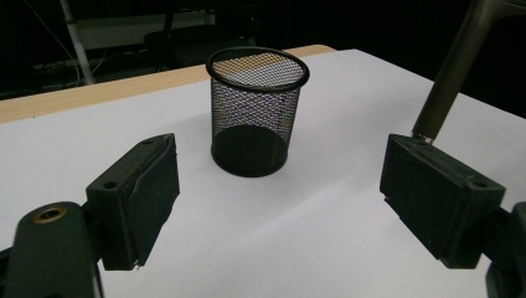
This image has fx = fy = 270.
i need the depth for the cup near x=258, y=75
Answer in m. 0.273
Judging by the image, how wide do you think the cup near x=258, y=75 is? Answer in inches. 3.0
